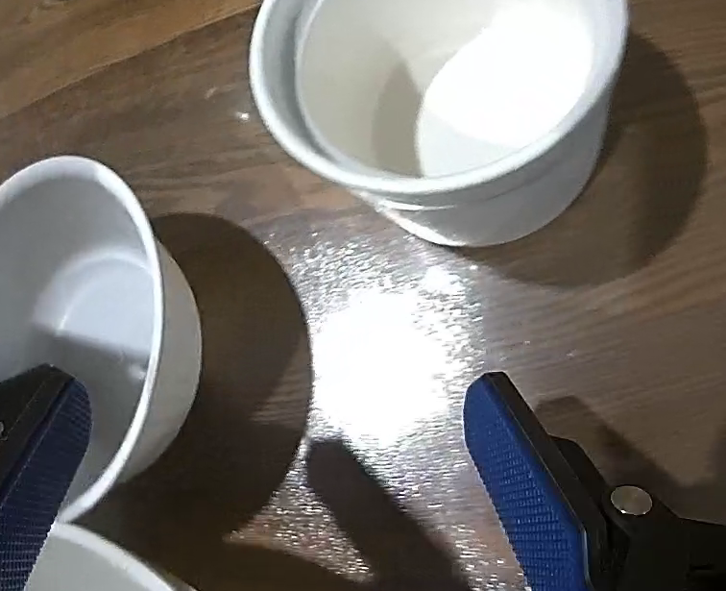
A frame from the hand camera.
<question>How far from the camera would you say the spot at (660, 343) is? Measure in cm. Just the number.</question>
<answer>14.2</answer>
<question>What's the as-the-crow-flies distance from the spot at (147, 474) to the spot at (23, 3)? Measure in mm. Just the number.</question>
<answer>304</answer>
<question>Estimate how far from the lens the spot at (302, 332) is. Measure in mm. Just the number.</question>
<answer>179</answer>
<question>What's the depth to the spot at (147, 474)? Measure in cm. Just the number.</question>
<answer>18.7</answer>
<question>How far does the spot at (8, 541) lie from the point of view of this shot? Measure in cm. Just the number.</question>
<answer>7.2</answer>
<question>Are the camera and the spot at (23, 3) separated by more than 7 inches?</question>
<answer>yep</answer>
